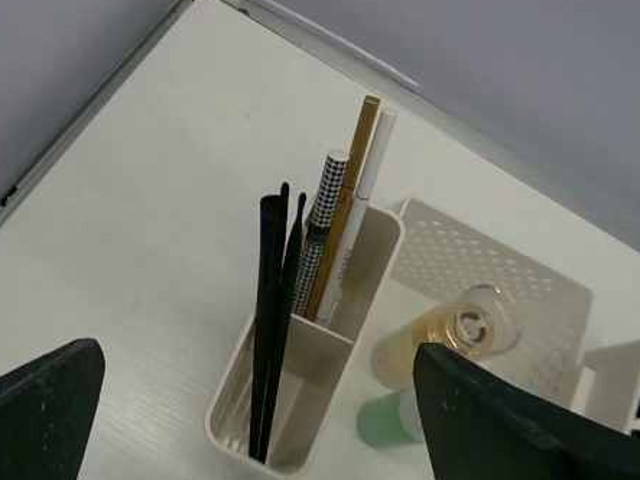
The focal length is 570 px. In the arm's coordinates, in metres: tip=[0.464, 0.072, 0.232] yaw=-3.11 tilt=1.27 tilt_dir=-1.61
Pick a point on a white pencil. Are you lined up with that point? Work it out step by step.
White pencil: pixel (321, 311)
Going straight down, the gripper lands at: (192, 442)
Gap right in the image ≈ 0.053 m
Gap up in the image ≈ 0.055 m
Image right, in the arm's axes = (cos(yaw), sin(yaw)) = (cos(-3.11), sin(-3.11)) = (-1.000, -0.032)
Image up, in the arm's axes = (-sin(yaw), cos(yaw)) = (0.032, -1.000)
Move = gap right · image right + gap up · image up = 0.053 · (-1.000, -0.032) + 0.055 · (0.032, -1.000) = (-0.051, -0.057) m
Target = tip + move = (0.464, 0.072) + (-0.051, -0.057) = (0.413, 0.015) m
Distance to move = √((-0.051)² + (-0.057)²) = 0.076 m
Lined up (within 0.02 m)? 0.076 ≥ 0.02, so no
